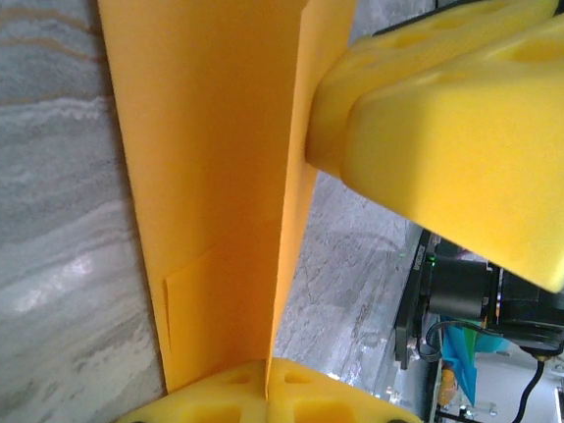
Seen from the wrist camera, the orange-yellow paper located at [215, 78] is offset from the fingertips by 8 millimetres left.
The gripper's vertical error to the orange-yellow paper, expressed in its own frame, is 68 millimetres up.
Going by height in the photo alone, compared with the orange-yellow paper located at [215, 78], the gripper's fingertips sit lower.
